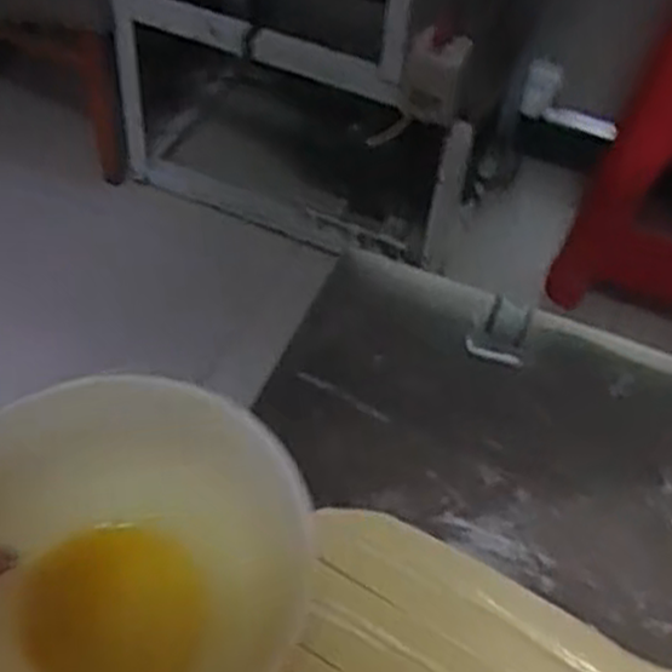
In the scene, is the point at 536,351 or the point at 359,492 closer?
the point at 359,492

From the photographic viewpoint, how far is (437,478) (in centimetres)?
57.9

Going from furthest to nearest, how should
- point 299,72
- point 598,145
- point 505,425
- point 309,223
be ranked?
point 598,145 → point 309,223 → point 299,72 → point 505,425

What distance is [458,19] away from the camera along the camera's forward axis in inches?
54.05

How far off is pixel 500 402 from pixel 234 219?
53.79 inches

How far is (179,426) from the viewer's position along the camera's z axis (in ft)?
1.22

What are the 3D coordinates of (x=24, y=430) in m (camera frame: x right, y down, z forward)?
(-0.127, 0.039, 0.373)

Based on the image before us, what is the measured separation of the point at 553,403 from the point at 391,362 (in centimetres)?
11.2

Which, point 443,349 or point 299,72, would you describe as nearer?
point 443,349

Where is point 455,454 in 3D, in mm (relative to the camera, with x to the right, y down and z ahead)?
(75, 75, 593)

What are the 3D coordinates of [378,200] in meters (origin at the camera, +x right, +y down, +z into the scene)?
(0.079, -0.257, 1.777)

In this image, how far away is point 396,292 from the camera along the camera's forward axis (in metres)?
0.67

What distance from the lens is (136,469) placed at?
1.243 feet

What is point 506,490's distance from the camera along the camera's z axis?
57.9cm

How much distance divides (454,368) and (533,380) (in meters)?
0.05

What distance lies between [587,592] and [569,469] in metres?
0.08

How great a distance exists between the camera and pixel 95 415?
1.220ft

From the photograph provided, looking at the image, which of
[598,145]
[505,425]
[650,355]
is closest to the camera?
[505,425]

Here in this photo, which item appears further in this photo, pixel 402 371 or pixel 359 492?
pixel 402 371

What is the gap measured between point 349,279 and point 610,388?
0.638ft

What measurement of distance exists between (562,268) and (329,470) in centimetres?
134.7

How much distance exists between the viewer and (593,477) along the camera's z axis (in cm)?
59.3

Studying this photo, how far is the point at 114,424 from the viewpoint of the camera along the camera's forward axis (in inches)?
14.72
